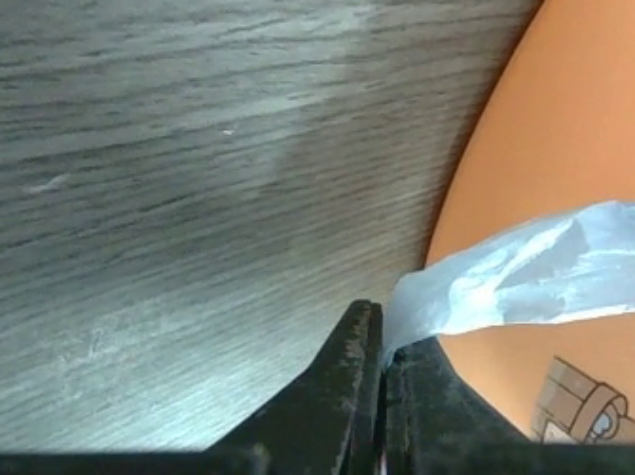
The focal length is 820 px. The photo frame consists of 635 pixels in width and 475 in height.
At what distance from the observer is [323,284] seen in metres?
0.158

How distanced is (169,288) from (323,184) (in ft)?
0.104

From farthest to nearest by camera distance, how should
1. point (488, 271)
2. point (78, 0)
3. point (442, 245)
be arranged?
point (442, 245) > point (488, 271) > point (78, 0)

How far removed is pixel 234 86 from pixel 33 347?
42mm

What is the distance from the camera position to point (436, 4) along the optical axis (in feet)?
0.432

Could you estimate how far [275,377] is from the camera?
0.545 feet

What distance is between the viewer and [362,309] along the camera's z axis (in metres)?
0.143

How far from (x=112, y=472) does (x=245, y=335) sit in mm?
112

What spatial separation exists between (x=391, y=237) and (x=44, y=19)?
0.102m

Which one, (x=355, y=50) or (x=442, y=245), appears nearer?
(x=355, y=50)

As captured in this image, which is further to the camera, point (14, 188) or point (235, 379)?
point (235, 379)

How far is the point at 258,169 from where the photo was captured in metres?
0.121

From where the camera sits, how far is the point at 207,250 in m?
0.123

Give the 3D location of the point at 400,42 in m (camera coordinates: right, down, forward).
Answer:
(0.014, -0.031, 0.130)

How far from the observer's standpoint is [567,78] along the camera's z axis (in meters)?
0.152

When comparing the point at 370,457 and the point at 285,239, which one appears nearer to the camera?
the point at 370,457

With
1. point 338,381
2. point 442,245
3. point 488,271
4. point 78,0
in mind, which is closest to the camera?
point 78,0

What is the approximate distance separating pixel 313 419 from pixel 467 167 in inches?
3.64

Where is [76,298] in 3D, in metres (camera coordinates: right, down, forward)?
(-0.030, 0.008, 0.107)

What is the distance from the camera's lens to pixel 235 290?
0.135 meters

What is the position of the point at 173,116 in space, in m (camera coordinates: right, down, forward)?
(-0.017, -0.015, 0.102)

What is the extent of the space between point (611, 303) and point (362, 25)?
0.059m

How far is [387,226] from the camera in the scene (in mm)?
165
